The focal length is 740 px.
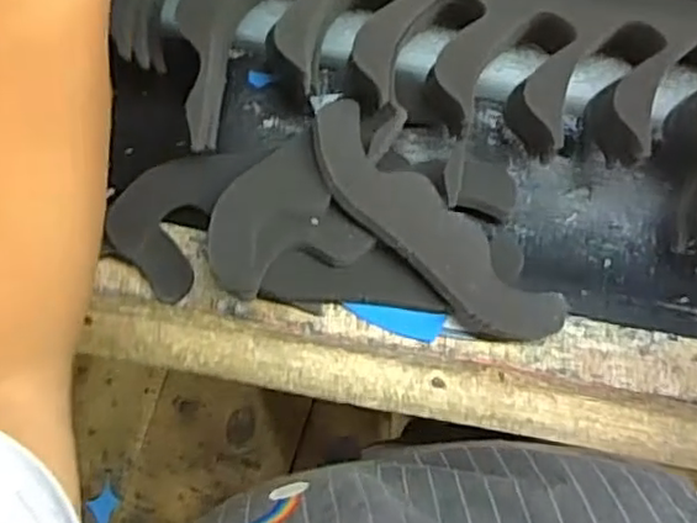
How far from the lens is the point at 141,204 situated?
0.49 meters

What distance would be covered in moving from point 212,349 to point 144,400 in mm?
950

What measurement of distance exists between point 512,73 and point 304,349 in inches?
9.34

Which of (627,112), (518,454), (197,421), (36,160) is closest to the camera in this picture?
(36,160)

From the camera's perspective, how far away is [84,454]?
134.0cm

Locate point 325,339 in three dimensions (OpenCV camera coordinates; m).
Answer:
(-0.016, 0.053, 0.504)

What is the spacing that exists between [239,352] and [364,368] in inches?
3.16

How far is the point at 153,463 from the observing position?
134.9cm

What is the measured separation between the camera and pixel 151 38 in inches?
19.35

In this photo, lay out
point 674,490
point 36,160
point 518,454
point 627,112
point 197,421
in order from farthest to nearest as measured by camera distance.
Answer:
point 197,421 → point 627,112 → point 518,454 → point 674,490 → point 36,160

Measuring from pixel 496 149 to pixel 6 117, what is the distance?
367mm

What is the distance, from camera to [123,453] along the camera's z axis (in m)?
1.35

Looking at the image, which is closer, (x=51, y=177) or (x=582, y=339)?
(x=51, y=177)

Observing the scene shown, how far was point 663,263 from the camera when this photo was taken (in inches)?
20.65

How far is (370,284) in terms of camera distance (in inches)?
19.46

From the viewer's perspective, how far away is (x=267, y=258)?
1.537 feet

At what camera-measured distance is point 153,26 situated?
49.0 centimetres

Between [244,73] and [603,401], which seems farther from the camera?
[244,73]

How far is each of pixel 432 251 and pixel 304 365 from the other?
0.11 metres

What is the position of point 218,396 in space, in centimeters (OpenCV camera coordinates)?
(-24.0, 25.0, 137.4)

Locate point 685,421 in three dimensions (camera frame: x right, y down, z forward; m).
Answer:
(0.215, 0.102, 0.472)

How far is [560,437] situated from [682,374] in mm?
109

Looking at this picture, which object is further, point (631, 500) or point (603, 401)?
point (603, 401)
